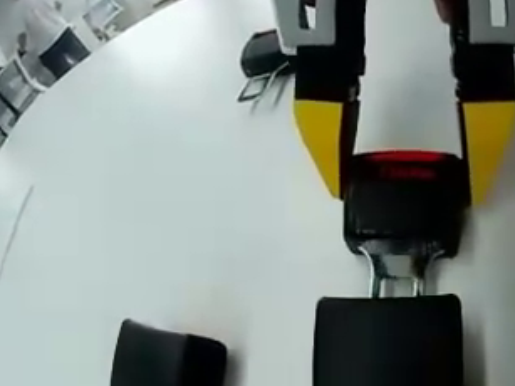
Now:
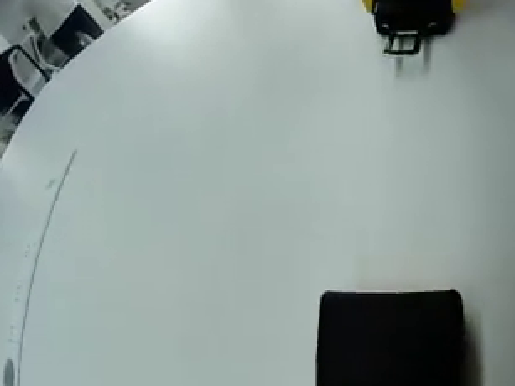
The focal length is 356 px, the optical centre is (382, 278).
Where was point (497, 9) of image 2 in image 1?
hidden
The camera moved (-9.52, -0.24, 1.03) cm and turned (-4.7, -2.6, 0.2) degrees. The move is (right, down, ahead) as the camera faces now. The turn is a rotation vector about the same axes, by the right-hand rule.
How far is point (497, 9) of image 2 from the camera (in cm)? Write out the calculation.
Match in image 1: hidden, so can't triangulate
Estimated depth: about 20.8 cm
